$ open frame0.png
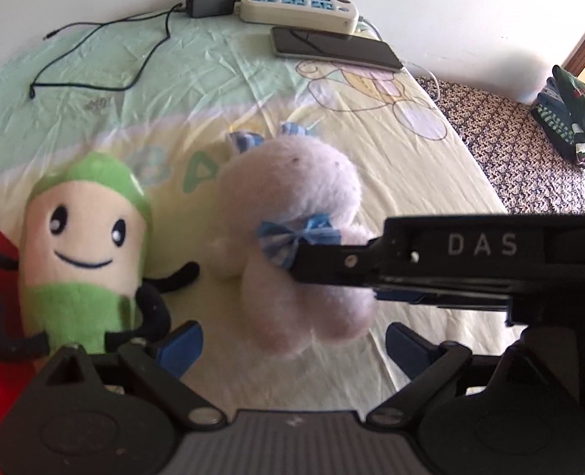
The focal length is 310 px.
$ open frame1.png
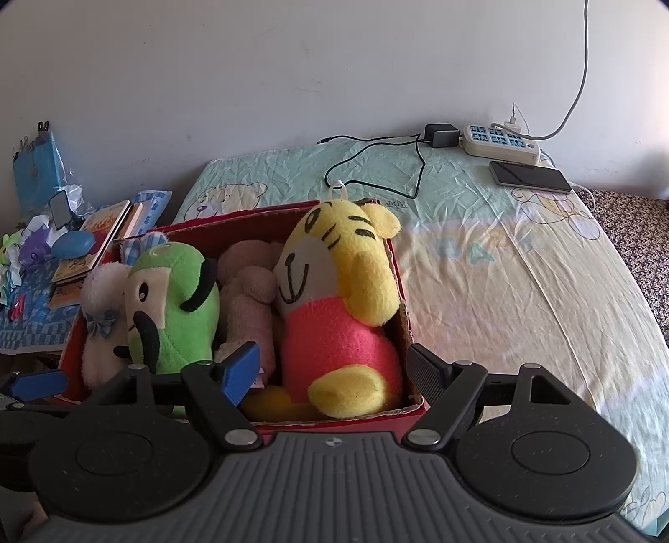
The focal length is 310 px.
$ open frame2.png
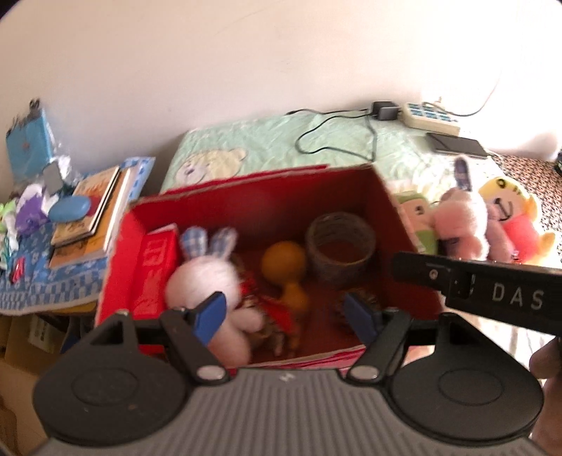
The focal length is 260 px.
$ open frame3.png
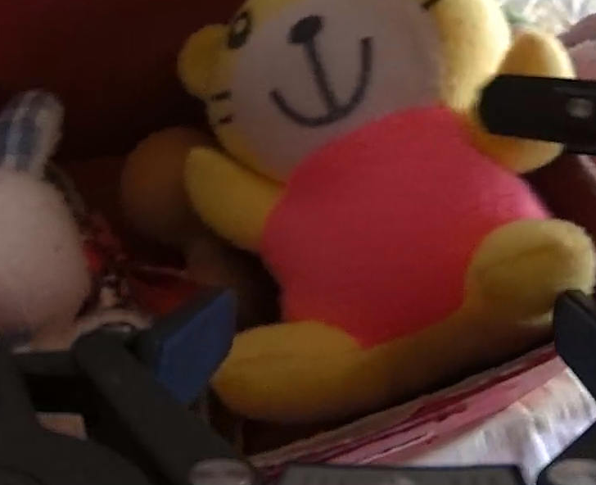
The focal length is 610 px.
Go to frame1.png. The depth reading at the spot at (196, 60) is 0.490 m.
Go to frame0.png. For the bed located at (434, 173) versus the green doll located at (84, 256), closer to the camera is the green doll.
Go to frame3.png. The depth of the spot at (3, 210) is 0.195 m.
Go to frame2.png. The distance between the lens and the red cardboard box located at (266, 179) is 0.281 m.
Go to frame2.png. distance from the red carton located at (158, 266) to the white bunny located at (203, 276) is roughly 0.074 m
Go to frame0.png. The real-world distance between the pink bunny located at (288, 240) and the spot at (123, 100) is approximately 0.235 m.
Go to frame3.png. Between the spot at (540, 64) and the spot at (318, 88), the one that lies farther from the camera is the spot at (318, 88).
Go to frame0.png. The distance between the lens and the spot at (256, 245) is 0.160 m.
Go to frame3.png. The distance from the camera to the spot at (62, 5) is 0.226 m.
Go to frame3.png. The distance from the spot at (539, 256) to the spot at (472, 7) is 0.087 m.
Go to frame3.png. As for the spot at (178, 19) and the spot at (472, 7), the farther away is the spot at (178, 19).
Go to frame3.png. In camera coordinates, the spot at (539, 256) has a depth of 0.152 m.
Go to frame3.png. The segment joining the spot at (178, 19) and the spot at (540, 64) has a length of 0.157 m.
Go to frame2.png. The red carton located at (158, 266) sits 0.271 m from the camera.
